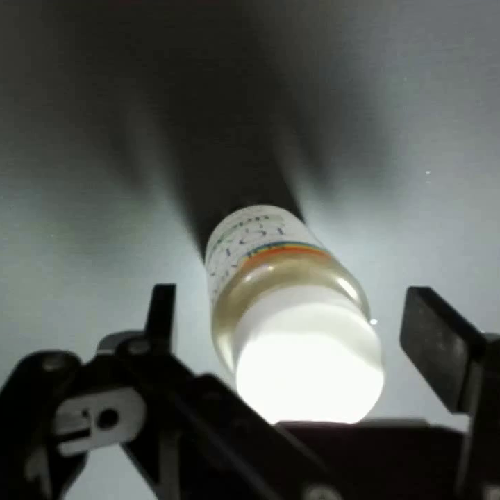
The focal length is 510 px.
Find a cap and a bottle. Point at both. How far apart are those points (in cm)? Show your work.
Cap: pixel (310, 377), depth ≈ 14.2 cm
Bottle: pixel (294, 335), depth ≈ 14.1 cm
Difference across the image ≈ 1.2 cm
Depth difference = 14.2 - 14.1 = 0.1 cm
Distance = √(difference across the image² + depth difference²) = √(1.2² + 0.1²) = 1.2 cm
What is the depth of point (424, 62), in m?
0.219
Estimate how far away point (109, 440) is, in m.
0.117
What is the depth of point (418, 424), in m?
0.097
